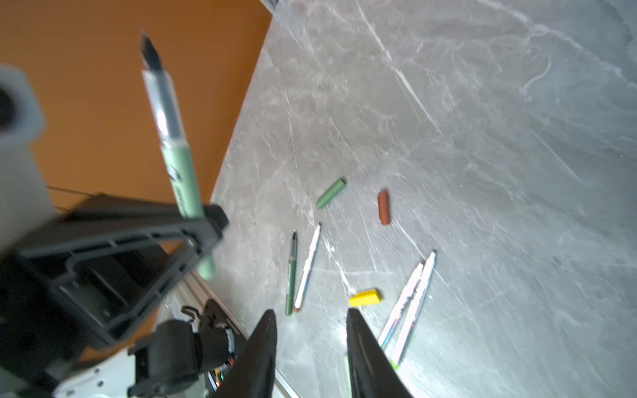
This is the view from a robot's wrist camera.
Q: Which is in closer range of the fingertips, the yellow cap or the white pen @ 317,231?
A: the yellow cap
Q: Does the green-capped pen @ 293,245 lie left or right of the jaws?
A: left
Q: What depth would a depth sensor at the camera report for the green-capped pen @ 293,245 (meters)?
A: 0.38m
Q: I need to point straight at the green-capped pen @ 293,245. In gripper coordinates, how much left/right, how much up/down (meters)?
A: left by 0.03m / down by 0.16m
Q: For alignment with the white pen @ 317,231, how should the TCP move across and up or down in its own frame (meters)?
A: right by 0.01m / down by 0.12m
